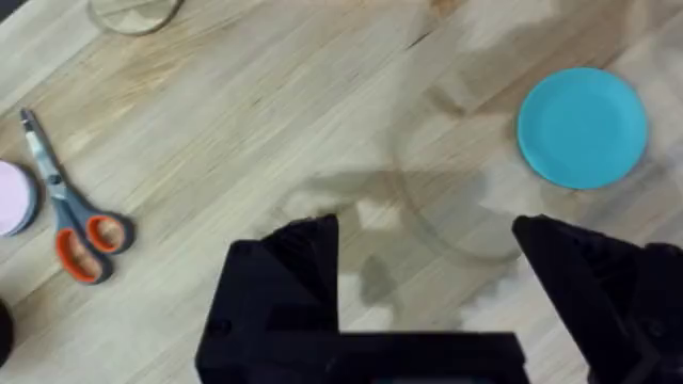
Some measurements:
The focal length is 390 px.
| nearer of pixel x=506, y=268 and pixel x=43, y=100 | Pixel x=506, y=268. |
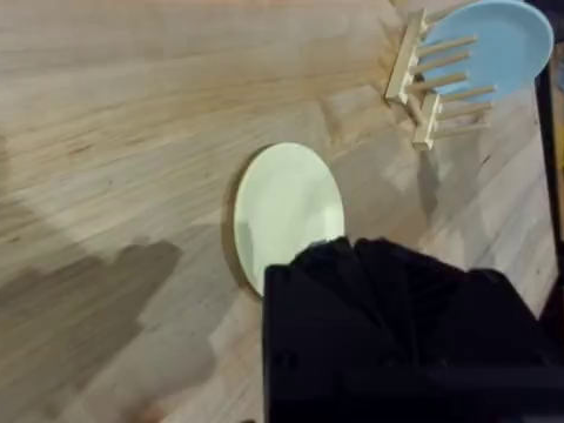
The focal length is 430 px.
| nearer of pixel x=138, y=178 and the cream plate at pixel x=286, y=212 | Pixel x=138, y=178. |
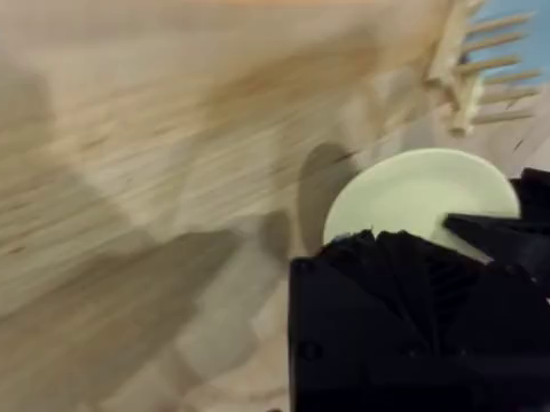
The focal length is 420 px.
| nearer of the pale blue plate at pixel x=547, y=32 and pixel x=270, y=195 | Pixel x=270, y=195. |
